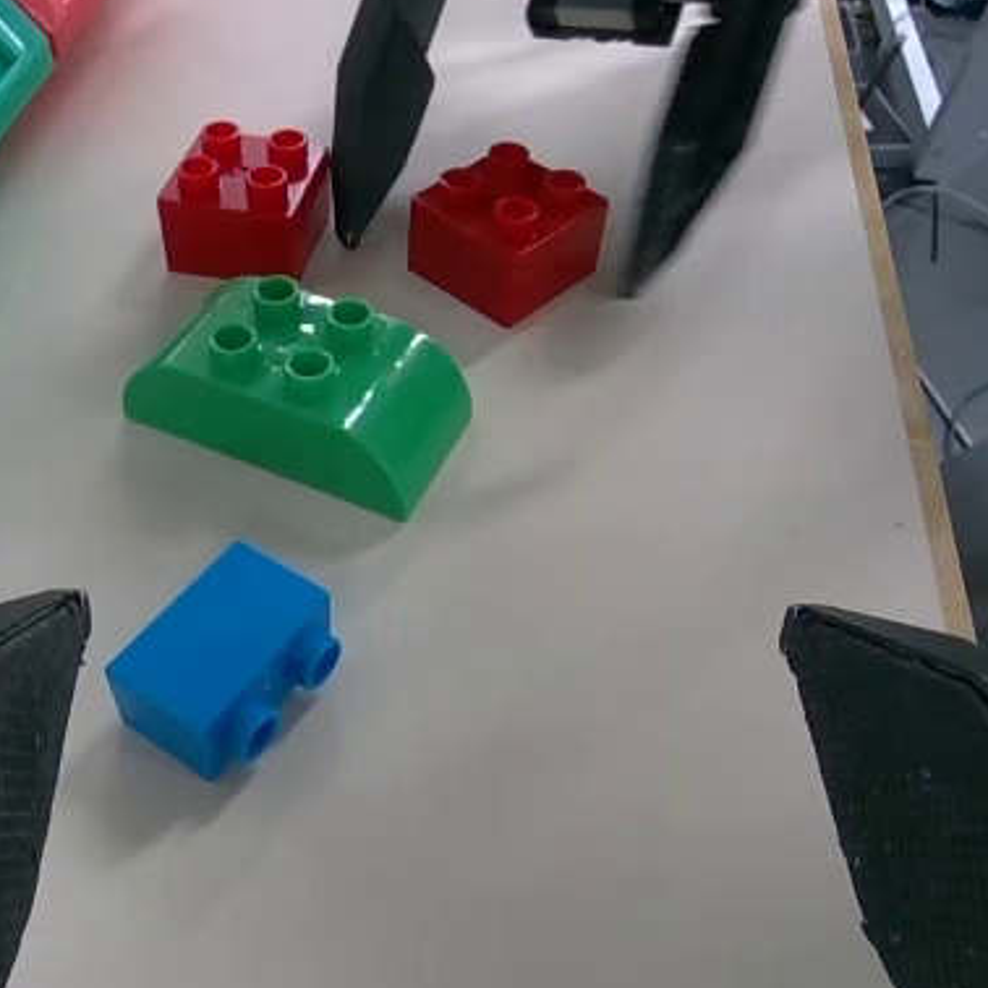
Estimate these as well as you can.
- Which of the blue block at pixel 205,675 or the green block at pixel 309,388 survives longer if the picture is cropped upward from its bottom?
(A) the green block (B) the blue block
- (A)
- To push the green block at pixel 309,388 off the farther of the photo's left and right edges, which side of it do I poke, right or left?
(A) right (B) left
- (B)
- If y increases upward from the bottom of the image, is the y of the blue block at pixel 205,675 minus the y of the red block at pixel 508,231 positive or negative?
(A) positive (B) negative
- (B)
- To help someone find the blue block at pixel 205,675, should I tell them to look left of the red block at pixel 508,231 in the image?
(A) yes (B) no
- (A)
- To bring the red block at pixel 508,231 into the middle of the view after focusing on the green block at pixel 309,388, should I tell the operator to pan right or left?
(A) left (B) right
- (B)
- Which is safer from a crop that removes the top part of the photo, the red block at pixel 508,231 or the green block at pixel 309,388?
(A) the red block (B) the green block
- (B)
